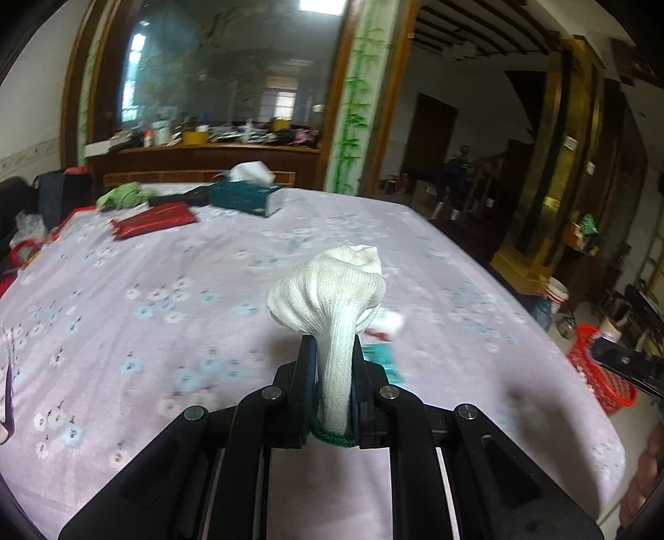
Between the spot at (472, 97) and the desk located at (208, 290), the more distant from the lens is the spot at (472, 97).
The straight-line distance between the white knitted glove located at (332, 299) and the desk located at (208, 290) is 22.4 centimetres.
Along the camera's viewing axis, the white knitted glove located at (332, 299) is 10.9 centimetres out.
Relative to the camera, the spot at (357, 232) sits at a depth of 50.9 centimetres.
